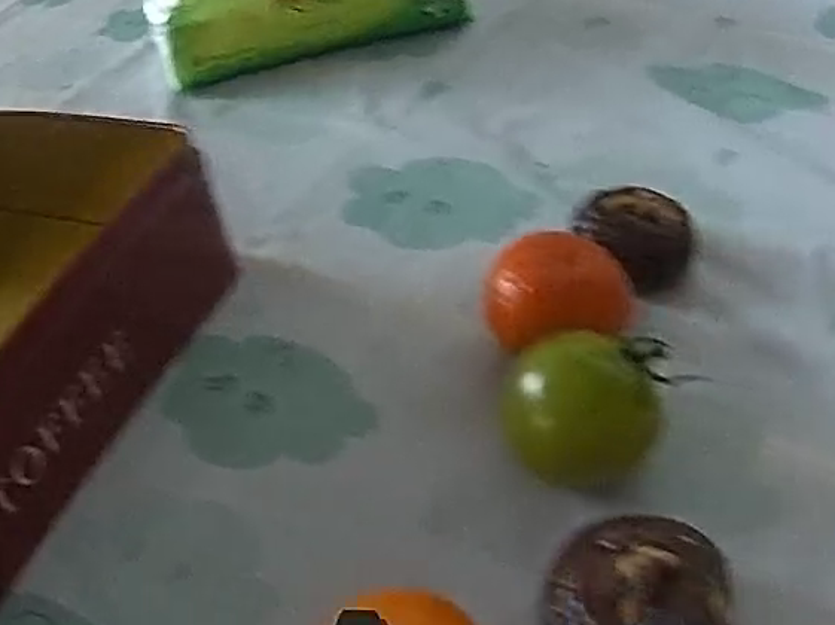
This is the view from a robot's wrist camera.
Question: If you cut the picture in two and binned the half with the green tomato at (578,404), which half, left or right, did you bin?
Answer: right

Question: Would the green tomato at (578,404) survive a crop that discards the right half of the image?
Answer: no

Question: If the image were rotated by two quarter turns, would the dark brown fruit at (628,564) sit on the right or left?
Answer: left

